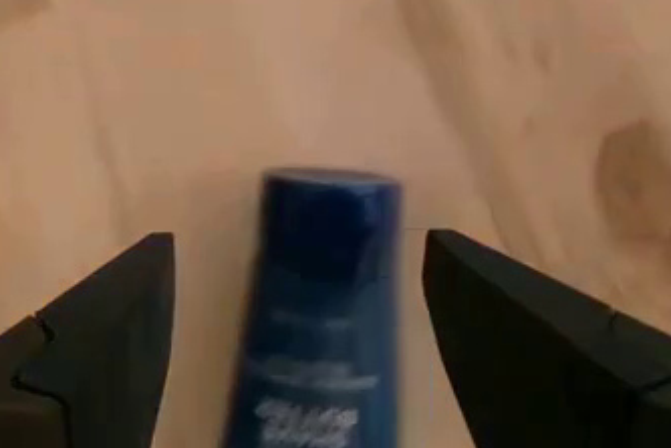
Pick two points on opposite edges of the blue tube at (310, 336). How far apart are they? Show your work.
Physical span ~ 3.1 cm
Opposite edges: (244, 336), (398, 338)
Span in pixels = sqrt((398 - 244)**2 + (338 - 336)**2) = 154 px
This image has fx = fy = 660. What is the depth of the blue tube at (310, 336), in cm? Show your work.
Distance from the camera = focal length * physical span / span in pixels = 660 * 3.1 / 154 = 13.3 cm
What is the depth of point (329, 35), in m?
0.155
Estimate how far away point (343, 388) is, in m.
0.124
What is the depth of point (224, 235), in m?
0.154
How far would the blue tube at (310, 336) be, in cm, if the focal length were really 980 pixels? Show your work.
Distance from the camera = focal length * physical span / span in pixels = 980 * 3.1 / 154 = 19.7 cm
